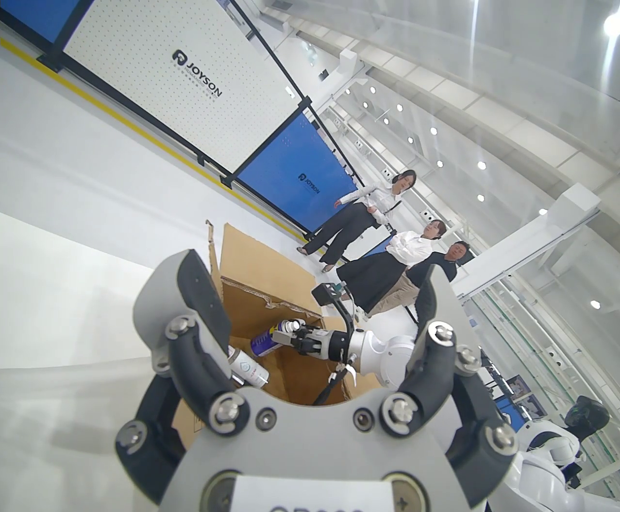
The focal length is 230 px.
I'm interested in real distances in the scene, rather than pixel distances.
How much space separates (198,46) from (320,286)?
2.092 metres

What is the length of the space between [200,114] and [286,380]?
7.193ft

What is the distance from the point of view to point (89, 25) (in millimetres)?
1287

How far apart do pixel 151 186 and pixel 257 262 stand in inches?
58.93

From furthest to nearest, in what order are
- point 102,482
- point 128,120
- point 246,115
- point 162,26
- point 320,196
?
point 320,196 > point 246,115 > point 128,120 > point 162,26 > point 102,482

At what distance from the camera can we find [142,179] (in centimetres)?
149.4

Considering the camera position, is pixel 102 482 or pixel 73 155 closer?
pixel 102 482

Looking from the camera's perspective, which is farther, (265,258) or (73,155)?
(73,155)

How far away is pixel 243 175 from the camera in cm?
248.8

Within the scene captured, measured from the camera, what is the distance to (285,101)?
6.703 feet

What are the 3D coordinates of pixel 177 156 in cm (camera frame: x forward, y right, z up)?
(198.4, -114.9, 86.0)

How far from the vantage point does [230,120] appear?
2028 mm

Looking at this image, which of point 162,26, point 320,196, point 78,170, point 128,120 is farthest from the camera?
point 320,196

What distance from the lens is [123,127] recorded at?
1.627m

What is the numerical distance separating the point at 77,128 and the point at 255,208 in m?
1.610

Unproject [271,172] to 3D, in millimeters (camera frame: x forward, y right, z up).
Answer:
(2565, -422, 924)

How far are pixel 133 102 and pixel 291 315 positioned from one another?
2.182 m

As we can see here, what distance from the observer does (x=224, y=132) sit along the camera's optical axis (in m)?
2.093

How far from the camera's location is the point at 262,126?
214.7cm

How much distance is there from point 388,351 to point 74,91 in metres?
2.336

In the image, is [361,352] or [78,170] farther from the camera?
[78,170]

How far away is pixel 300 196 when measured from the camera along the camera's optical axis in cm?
293.6

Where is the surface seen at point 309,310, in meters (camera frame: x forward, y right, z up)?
(0.556, 0.000, -0.131)
